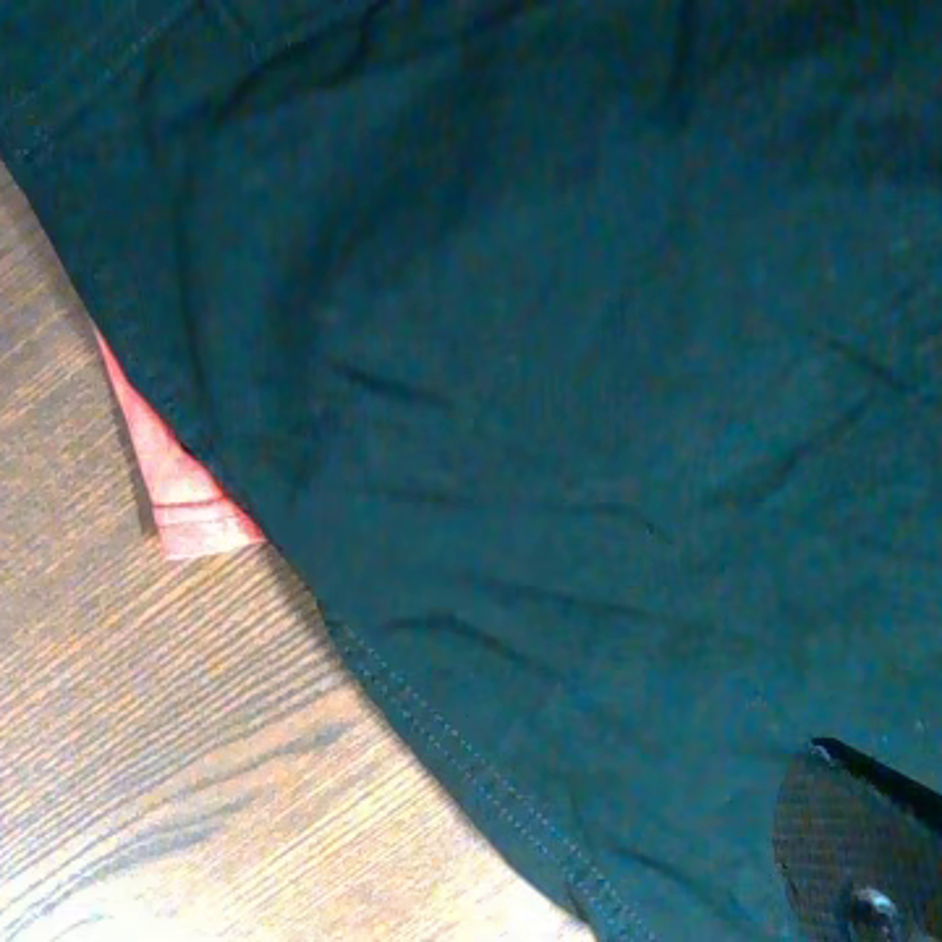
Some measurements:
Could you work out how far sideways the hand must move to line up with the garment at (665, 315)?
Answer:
3.0 in to the right
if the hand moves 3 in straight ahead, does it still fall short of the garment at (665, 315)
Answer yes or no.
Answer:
yes
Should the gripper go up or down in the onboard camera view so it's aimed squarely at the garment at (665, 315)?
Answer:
up
